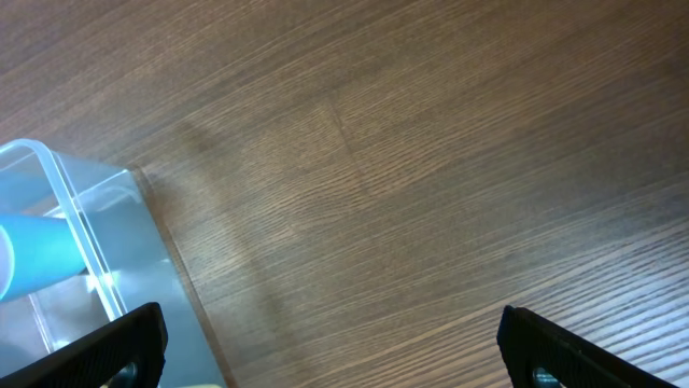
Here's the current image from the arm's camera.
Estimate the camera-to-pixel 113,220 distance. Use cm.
27.6 centimeters
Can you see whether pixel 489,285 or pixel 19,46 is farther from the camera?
Pixel 19,46
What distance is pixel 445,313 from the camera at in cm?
29.4 centimeters
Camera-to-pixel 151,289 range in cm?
28.4 centimeters
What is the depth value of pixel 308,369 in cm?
30.9 centimeters
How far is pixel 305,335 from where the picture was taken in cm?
31.0 centimeters
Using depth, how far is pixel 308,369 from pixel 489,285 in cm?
17.3 centimeters
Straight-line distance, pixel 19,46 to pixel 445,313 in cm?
49.4 centimeters
